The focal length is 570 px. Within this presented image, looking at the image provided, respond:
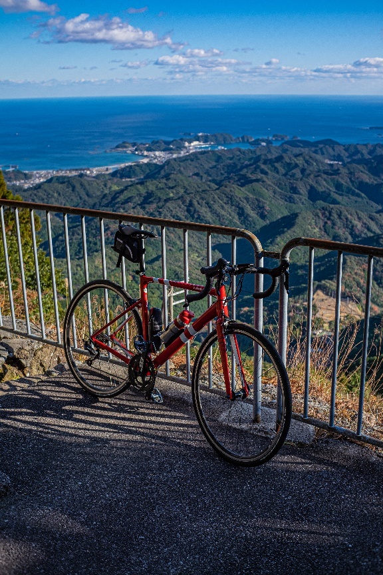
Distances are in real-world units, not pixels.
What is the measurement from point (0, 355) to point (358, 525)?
138 inches

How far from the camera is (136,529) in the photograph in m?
2.76

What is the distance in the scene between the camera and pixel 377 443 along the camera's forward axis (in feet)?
10.8

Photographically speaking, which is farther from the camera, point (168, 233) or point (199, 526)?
point (168, 233)

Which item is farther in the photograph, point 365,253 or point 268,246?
point 268,246

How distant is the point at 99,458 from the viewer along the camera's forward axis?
3.45 meters

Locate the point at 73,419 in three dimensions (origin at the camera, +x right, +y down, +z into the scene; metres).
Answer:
(-0.82, 0.92, 3.96)

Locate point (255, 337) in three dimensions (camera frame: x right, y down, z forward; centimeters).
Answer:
(37, 29, 332)

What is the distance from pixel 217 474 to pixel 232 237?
145 cm

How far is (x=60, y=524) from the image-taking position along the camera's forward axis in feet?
9.12

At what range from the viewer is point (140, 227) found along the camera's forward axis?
424cm

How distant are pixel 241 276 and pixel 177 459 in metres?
1.17

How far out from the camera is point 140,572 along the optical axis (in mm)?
2463

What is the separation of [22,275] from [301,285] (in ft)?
149

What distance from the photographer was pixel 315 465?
3.34 m

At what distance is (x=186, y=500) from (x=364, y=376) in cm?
119

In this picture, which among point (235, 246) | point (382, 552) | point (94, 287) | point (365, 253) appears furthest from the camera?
point (94, 287)

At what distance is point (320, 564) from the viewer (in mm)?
2475

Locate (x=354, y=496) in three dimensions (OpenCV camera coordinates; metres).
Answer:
(0.87, 1.11, 3.02)

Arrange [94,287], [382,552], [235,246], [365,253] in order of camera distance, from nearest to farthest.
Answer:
[382,552] < [365,253] < [235,246] < [94,287]

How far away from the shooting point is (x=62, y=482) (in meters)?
3.18

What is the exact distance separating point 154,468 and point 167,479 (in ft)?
0.48

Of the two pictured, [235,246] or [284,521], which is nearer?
[284,521]
